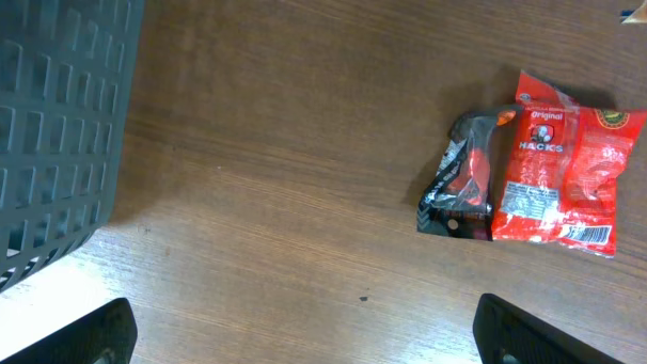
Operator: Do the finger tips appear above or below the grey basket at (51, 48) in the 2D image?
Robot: below
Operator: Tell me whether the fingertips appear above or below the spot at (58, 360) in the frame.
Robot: above
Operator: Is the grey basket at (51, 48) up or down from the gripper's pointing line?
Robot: up
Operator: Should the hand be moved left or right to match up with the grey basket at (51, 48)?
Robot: left
